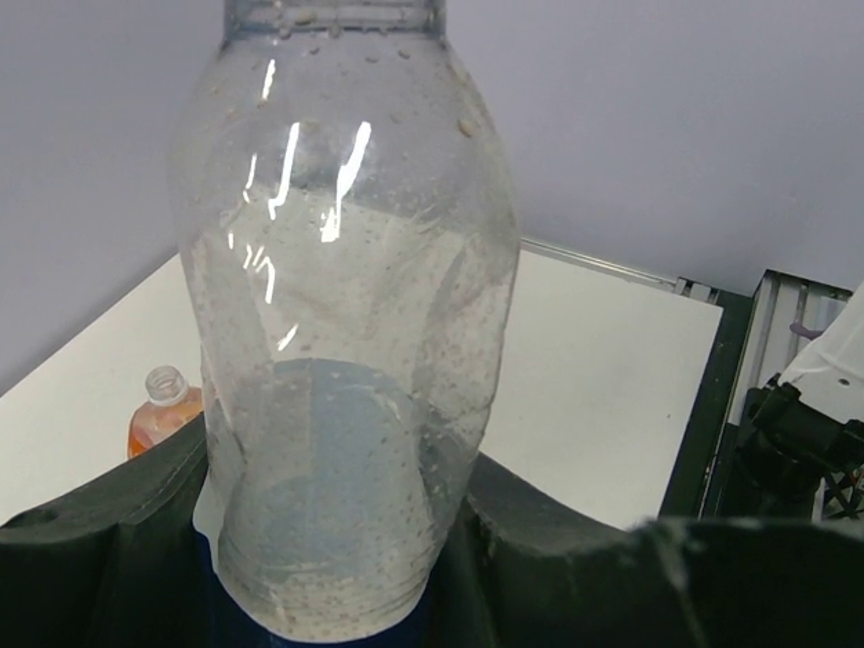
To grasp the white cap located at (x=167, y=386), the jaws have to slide left.
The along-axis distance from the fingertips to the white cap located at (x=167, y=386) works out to 18 cm.
